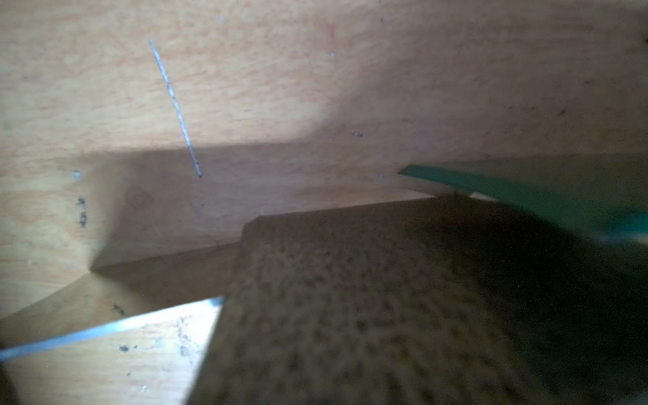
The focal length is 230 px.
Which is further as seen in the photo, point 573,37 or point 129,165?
point 129,165

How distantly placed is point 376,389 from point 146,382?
0.16 meters

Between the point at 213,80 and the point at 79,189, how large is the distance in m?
0.08

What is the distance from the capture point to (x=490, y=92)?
3.33 inches

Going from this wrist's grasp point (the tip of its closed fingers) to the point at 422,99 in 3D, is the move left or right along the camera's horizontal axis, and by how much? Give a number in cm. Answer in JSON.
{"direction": "right", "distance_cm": 3.6}

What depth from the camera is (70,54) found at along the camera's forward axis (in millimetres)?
96

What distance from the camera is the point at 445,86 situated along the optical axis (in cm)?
8.6

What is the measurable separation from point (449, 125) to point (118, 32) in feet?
0.45

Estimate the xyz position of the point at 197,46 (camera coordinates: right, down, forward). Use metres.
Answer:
(-0.052, -0.058, 0.091)

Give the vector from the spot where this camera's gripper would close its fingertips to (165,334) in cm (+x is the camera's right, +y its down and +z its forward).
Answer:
(-8.3, 1.3, 2.0)

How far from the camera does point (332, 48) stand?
8.7cm

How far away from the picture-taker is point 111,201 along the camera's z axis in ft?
0.35

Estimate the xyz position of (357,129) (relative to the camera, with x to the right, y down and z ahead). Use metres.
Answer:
(0.012, -0.027, 0.091)

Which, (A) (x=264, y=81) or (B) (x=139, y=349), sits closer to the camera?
(A) (x=264, y=81)

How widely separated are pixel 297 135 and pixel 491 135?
75 mm

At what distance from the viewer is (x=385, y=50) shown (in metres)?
0.09

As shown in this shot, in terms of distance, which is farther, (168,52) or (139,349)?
(139,349)

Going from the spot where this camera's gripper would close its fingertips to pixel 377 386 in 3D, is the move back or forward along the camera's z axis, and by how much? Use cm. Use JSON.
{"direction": "back", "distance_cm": 7.0}

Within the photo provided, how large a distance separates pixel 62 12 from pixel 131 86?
38mm

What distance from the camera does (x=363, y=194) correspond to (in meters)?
0.10

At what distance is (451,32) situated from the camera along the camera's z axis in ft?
0.27

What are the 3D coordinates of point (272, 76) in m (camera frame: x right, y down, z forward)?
(-0.022, -0.046, 0.090)

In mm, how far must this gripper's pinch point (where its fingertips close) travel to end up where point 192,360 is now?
78

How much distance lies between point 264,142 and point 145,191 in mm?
60

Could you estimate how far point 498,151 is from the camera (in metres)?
0.09
